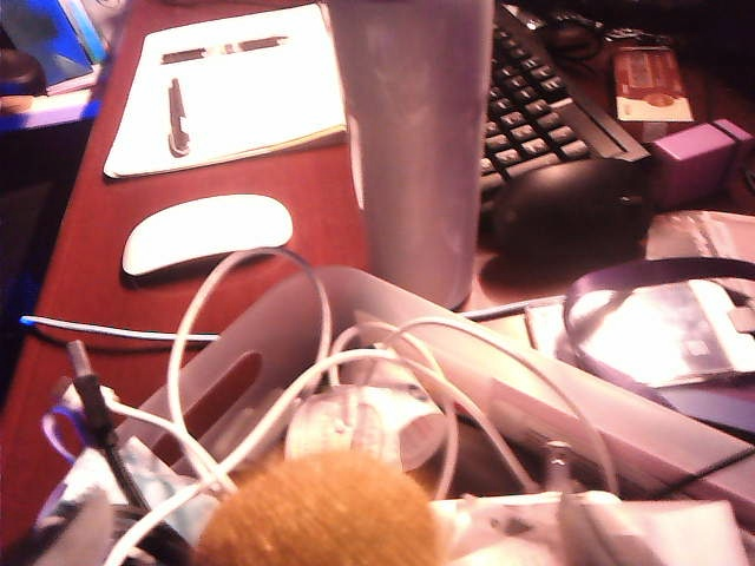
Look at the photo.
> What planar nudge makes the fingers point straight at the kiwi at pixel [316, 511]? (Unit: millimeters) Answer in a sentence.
Aligning the claw with the kiwi at pixel [316, 511] in the end effector's frame takes 8 millimeters left and 33 millimeters down.
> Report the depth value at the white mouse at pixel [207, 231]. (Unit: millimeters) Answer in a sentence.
From the viewpoint of this photo, the white mouse at pixel [207, 231] is 374 millimeters away.
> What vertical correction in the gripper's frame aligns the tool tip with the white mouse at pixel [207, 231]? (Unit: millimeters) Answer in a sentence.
The TCP, moving up or down in the gripper's frame to center on the white mouse at pixel [207, 231], needs to go 84 millimeters down.
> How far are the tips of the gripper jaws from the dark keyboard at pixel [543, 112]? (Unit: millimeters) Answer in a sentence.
Right now, the dark keyboard at pixel [543, 112] is 355 millimeters from the gripper tips.
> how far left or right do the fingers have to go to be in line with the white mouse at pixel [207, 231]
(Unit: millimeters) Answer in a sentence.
The horizontal offset in the image from the tool tip to the white mouse at pixel [207, 231] is 120 millimeters left.
